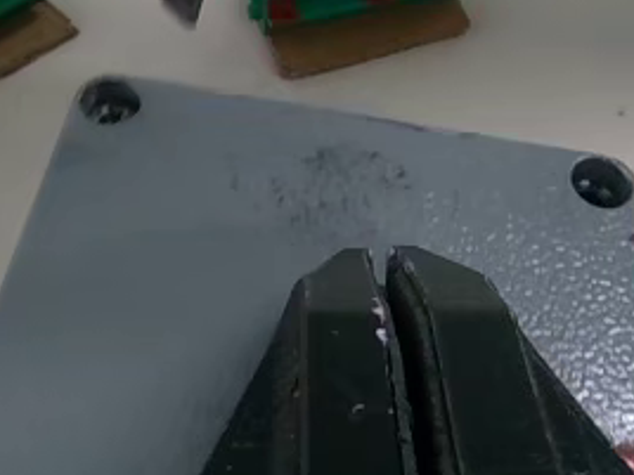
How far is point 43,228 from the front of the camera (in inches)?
4.13

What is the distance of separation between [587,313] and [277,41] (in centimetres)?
10.5

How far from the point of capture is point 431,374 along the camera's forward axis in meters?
0.08

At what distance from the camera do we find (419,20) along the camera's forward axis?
0.645ft

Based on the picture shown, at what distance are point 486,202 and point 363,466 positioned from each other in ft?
0.17

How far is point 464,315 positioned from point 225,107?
0.146 feet

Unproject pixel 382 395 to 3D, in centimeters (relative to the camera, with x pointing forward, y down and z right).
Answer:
(7.4, 1.2, 0.5)

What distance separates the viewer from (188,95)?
0.12 metres

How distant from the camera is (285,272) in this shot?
10.5 centimetres

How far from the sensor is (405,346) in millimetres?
89

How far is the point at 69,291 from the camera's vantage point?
10.1 centimetres

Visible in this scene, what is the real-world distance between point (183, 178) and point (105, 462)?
0.03 m

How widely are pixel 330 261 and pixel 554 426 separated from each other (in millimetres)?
38

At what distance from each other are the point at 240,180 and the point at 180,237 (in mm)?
10

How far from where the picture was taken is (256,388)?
8.6 cm

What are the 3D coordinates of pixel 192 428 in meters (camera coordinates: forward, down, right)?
(0.094, 0.019, -0.012)

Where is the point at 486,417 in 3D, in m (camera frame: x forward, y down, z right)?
(0.069, 0.013, 0.012)

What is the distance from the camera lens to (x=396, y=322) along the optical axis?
95 millimetres
